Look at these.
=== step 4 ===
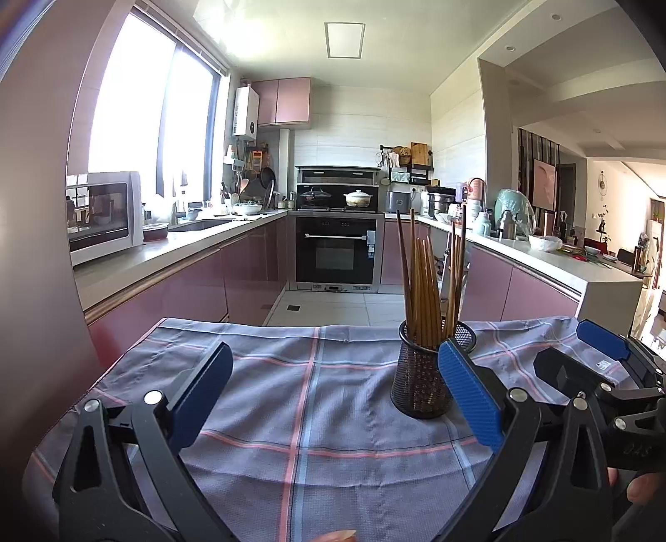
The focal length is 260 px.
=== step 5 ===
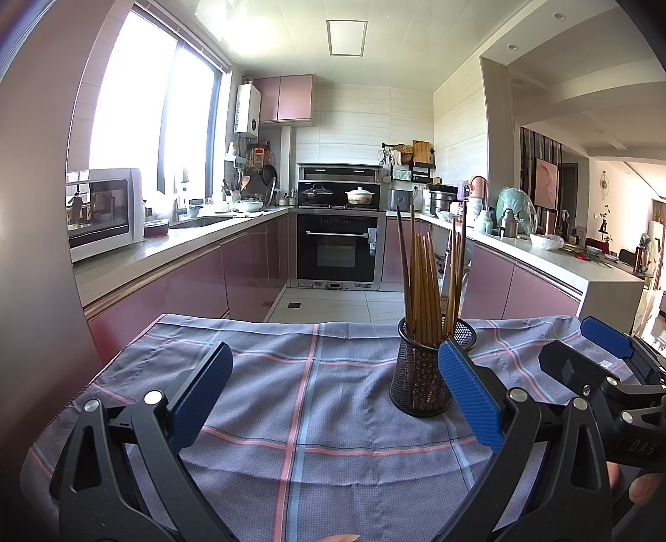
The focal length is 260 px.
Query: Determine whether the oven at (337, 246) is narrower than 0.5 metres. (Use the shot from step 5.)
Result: No.
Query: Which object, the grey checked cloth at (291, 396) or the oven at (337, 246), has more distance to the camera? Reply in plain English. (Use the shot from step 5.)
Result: In terms of distance to the camera, between the grey checked cloth at (291, 396) and the oven at (337, 246) the larger belongs to the oven.
